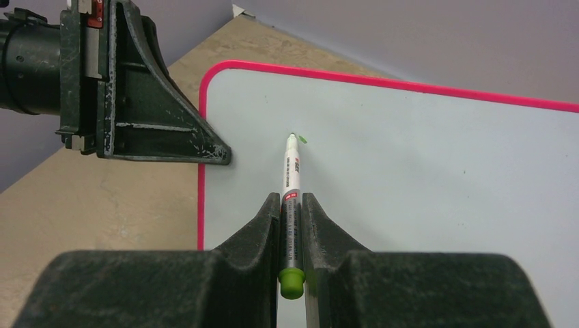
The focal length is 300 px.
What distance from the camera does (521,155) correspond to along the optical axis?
0.714 feet

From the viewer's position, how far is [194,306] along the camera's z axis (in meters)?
0.031

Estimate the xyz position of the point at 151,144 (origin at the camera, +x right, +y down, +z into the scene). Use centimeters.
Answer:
(-9.9, -1.7, 20.5)

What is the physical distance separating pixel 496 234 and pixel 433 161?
0.084 meters

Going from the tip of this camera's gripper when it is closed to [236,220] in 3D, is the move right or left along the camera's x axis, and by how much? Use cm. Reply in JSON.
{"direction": "left", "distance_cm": 4.8}

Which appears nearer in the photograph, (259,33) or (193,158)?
(193,158)

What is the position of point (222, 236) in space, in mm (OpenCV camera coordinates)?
(-63, 58, 258)

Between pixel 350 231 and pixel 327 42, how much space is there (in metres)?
0.508

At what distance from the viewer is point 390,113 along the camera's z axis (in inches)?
8.52

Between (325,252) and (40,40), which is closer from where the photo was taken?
(325,252)

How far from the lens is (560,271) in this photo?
0.803 ft

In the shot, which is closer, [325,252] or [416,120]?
[325,252]

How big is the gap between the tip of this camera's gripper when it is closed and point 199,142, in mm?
100

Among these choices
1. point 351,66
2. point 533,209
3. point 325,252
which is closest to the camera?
point 325,252

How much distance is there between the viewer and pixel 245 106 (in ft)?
0.729

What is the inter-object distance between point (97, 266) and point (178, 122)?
0.622 feet

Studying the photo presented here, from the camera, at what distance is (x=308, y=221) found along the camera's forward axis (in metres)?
0.105

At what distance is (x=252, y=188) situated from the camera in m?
0.243

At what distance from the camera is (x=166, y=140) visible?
20.8cm

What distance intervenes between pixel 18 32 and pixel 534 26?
0.590m

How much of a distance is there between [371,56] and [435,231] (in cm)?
46.4

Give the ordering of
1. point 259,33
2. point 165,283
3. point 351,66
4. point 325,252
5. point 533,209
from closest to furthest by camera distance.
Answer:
point 165,283
point 325,252
point 533,209
point 351,66
point 259,33

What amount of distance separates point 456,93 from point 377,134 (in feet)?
0.199

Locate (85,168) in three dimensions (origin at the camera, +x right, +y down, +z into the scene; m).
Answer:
(-0.325, -0.001, 0.453)

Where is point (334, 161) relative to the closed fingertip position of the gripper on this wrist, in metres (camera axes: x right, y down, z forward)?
(0.032, -0.021, 0.082)

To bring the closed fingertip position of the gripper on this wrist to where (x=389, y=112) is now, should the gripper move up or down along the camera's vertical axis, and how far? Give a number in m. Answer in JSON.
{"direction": "up", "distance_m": 0.057}

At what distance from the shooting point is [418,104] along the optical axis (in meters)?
0.213
